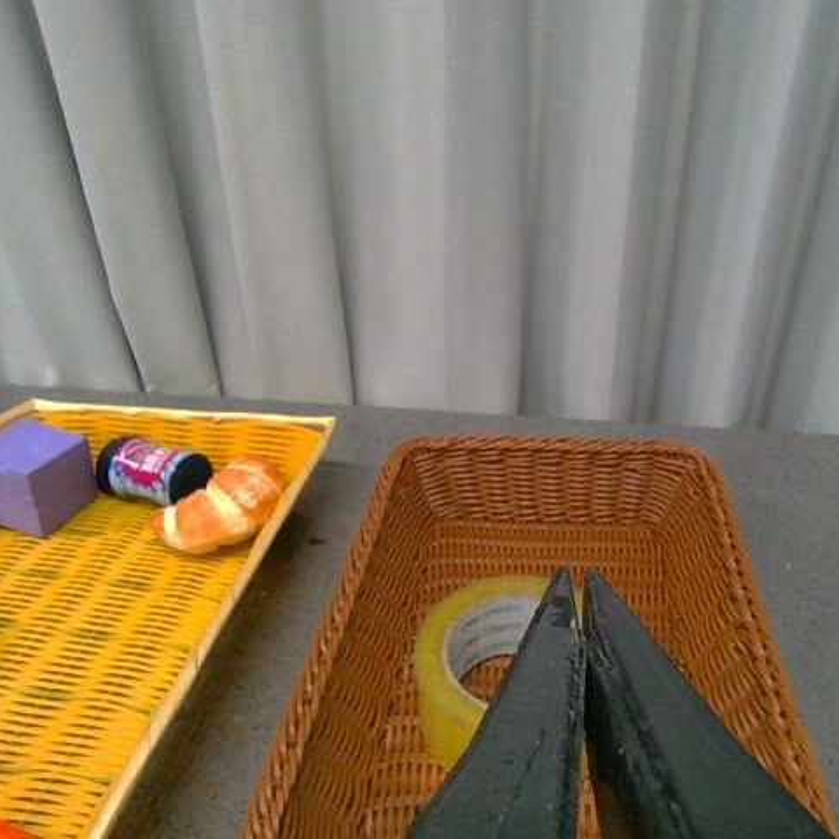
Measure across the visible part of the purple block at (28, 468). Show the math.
Real span ≈ 8.7 cm
Edges: (5, 427), (60, 525)
Apparent span = √((60 - 5)² + (525 - 427)²) = 112 px
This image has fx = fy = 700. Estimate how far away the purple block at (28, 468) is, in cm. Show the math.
Distance = focal length · real span / apparent span = 700 · 8.7 / 112 = 54.4 cm
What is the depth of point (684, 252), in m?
0.65
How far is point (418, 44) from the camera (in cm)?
54.1
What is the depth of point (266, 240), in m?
0.62
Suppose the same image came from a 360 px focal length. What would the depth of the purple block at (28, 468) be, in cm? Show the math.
Distance = focal length · real span / apparent span = 360 · 8.7 / 112 = 28.0 cm
